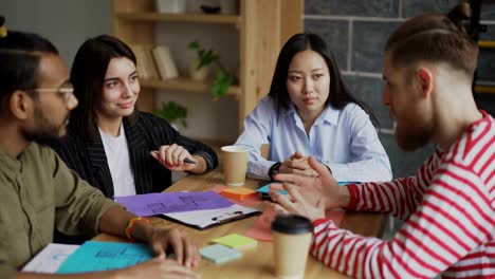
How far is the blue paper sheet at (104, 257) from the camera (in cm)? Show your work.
Opposite edges: (61, 263), (153, 255)
Actual span ≈ 19.3 cm
Span in the image = √((153 - 61)² + (263 - 255)²) = 92 px
Focal length ≈ 630 px
Distance from the camera = focal length · actual span / span in the image = 630 · 19.3 / 92 = 132.2 cm
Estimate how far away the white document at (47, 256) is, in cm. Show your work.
Opposite edges: (22, 270), (80, 245)
Actual span ≈ 13.4 cm
Span in the image = √((80 - 22)² + (270 - 245)²) = 63 px
Distance from the camera = focal length · actual span / span in the image = 630 · 13.4 / 63 = 134.0 cm
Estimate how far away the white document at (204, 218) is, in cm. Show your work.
Opposite edges: (161, 215), (260, 211)
Actual span ≈ 24.8 cm
Span in the image = √((260 - 161)² + (215 - 211)²) = 99 px
Distance from the camera = focal length · actual span / span in the image = 630 · 24.8 / 99 = 157.8 cm
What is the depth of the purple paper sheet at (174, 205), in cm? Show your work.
Opposite edges: (125, 207), (227, 198)
Actual span ≈ 27.6 cm
Span in the image = √((227 - 125)² + (207 - 198)²) = 102 px
Distance from the camera = focal length · actual span / span in the image = 630 · 27.6 / 102 = 170.5 cm
